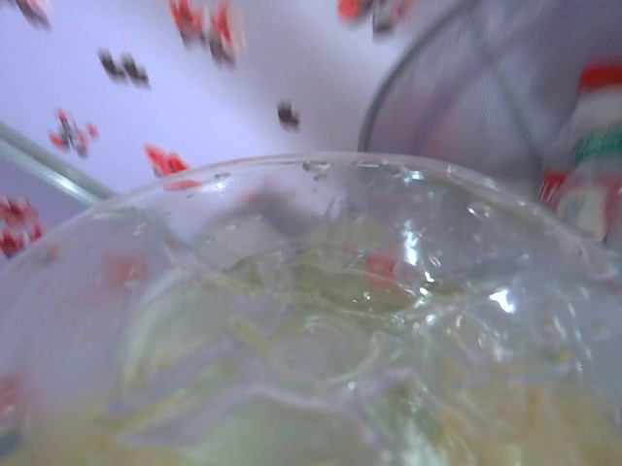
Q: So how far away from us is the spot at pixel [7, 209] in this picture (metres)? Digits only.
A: 0.657
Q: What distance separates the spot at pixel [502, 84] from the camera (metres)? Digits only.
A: 0.326
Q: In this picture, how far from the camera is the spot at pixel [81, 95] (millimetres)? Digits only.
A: 571
